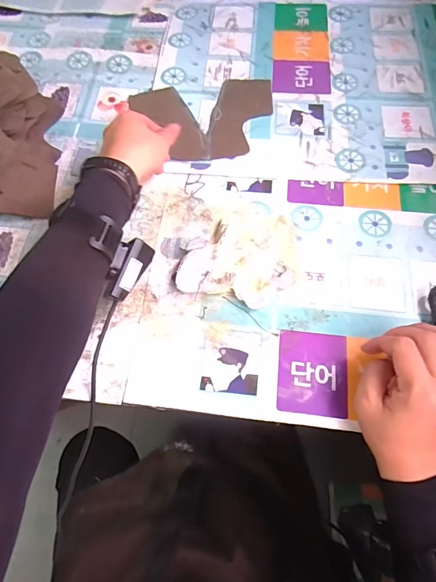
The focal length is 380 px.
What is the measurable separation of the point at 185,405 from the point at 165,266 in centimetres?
16.0

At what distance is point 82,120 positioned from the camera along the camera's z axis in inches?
22.09

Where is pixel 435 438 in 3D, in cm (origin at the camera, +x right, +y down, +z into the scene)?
(17.8, 12.0, 31.5)

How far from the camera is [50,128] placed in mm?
550

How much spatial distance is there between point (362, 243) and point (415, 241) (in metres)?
0.065

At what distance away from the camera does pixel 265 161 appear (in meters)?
0.512

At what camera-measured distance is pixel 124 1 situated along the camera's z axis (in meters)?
0.667

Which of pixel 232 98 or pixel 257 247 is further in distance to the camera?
pixel 232 98

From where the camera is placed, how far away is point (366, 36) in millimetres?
615

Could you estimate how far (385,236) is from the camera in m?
0.466

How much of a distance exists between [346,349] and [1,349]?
0.325 meters

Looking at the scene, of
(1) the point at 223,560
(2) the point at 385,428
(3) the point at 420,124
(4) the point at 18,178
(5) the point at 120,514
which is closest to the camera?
(2) the point at 385,428

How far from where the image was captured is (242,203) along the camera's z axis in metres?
0.487

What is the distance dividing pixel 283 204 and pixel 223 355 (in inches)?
8.25

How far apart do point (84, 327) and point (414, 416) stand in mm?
292

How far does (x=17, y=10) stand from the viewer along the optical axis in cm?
67.8

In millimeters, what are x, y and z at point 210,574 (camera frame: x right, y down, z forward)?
(-8, 302, 410)

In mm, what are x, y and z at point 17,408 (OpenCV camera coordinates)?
(-144, 84, 276)

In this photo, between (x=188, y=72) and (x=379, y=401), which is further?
(x=188, y=72)

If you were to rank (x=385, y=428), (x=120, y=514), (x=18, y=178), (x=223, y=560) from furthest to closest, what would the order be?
1. (x=120, y=514)
2. (x=18, y=178)
3. (x=223, y=560)
4. (x=385, y=428)

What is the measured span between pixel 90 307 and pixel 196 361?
12.2cm

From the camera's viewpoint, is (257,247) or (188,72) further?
(188,72)

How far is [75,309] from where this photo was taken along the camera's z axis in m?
0.338
